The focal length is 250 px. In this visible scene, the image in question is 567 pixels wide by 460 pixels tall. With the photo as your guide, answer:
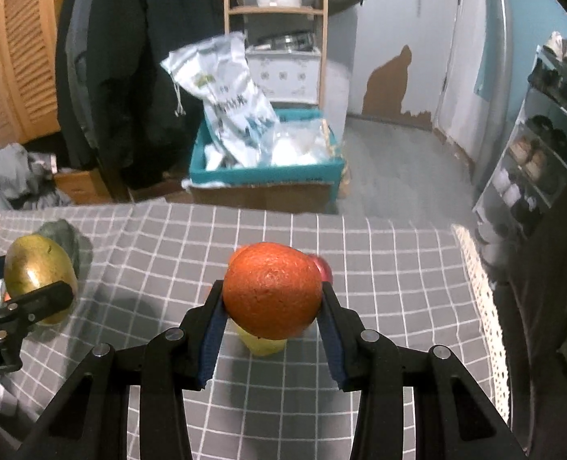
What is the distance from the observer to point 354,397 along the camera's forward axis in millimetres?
239

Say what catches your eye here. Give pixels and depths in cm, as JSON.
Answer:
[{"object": "round orange", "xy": [272, 290], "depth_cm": 9.2}]

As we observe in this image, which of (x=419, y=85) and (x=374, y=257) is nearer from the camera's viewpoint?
(x=374, y=257)

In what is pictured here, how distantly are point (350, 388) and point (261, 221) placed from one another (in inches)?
12.97

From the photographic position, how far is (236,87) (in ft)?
1.837

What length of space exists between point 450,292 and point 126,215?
55.2 centimetres

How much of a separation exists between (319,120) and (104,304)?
51.2 cm

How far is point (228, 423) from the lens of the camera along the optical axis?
8.27 inches

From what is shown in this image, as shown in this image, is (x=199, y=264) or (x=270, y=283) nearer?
(x=270, y=283)

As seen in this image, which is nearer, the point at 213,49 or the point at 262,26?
the point at 213,49

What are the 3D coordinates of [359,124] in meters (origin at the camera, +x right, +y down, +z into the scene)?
(0.503, -0.686, 1.480)

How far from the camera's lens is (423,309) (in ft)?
1.002

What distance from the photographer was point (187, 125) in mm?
598

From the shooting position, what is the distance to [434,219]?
0.948 meters

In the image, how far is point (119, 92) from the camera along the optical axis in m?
0.445

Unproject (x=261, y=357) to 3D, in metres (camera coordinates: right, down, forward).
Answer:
(-0.025, 0.155, 0.274)

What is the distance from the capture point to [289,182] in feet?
1.821

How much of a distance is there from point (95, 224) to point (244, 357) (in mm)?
363
